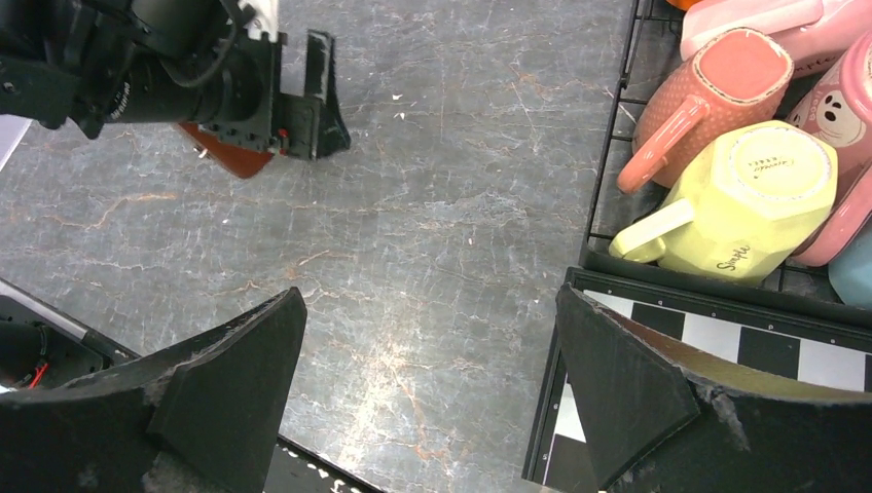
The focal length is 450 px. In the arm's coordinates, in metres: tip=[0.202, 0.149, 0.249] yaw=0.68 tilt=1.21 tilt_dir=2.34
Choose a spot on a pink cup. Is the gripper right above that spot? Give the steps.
Pink cup: at (831, 113)
Spot straight below the gripper: (498, 353)
Error right in the picture ≈ 0.208 m
Error up in the picture ≈ 0.121 m
Picture right, in the arm's axes = (cos(yaw), sin(yaw)) = (cos(0.68), sin(0.68)) = (0.778, 0.629)
Picture up, in the arm's axes = (-sin(yaw), cos(yaw)) = (-0.629, 0.778)
Move = error right · picture right + error up · picture up = 0.208 · (0.778, 0.629) + 0.121 · (-0.629, 0.778) = (0.086, 0.225) m
Target = tip + move = (0.202, 0.149) + (0.086, 0.225) = (0.288, 0.374) m
Distance to move = √(0.086² + 0.225²) = 0.241 m
Lined up (within 0.02 m)? 0.241 ≥ 0.02, so no
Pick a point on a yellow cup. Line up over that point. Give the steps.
Yellow cup: at (746, 205)
Spot straight below the gripper: (498, 353)
Error right in the picture ≈ 0.148 m
Error up in the picture ≈ 0.063 m
Picture right, in the arm's axes = (cos(yaw), sin(yaw)) = (cos(0.68), sin(0.68)) = (0.778, 0.629)
Picture up, in the arm's axes = (-sin(yaw), cos(yaw)) = (-0.629, 0.778)
Move = error right · picture right + error up · picture up = 0.148 · (0.778, 0.629) + 0.063 · (-0.629, 0.778) = (0.076, 0.142) m
Target = tip + move = (0.202, 0.149) + (0.076, 0.142) = (0.278, 0.291) m
Distance to move = √(0.076² + 0.142²) = 0.161 m
Lined up to begin with (within 0.02 m)? 0.161 ≥ 0.02, so no
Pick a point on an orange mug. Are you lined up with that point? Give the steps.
Orange mug: at (719, 97)
Spot straight below the gripper: (498, 353)
Error right in the picture ≈ 0.150 m
Error up in the picture ≈ 0.137 m
Picture right, in the arm's axes = (cos(yaw), sin(yaw)) = (cos(0.68), sin(0.68)) = (0.778, 0.629)
Picture up, in the arm's axes = (-sin(yaw), cos(yaw)) = (-0.629, 0.778)
Move = error right · picture right + error up · picture up = 0.150 · (0.778, 0.629) + 0.137 · (-0.629, 0.778) = (0.031, 0.201) m
Target = tip + move = (0.202, 0.149) + (0.031, 0.201) = (0.233, 0.350) m
Distance to move = √(0.031² + 0.201²) = 0.203 m
Lined up (within 0.02 m)? 0.203 ≥ 0.02, so no
